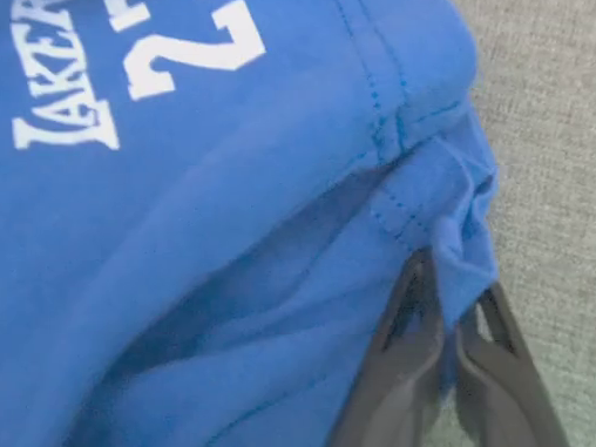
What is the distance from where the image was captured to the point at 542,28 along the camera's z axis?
0.13m

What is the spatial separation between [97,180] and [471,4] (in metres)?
0.09

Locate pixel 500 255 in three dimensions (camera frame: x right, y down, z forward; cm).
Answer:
(4.1, 0.7, 11.3)

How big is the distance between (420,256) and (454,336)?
0.059 ft

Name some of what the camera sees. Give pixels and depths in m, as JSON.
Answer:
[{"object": "lettering", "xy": [142, 53], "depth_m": 0.135}]

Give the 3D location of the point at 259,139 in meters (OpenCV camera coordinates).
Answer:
(-0.006, -0.015, 0.104)

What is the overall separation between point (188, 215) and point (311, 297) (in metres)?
0.03

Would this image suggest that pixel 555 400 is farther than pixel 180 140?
No

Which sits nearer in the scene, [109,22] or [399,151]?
[399,151]

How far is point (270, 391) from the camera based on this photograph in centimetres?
10.4

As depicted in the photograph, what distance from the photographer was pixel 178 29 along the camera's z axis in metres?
0.14

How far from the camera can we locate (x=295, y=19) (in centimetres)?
13.1

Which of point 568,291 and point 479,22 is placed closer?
point 568,291

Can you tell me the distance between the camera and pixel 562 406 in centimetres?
10.1

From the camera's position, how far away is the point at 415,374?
7.4cm

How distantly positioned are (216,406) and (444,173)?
0.186 feet

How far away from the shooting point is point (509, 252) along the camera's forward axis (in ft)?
0.37

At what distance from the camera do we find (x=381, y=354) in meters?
0.08
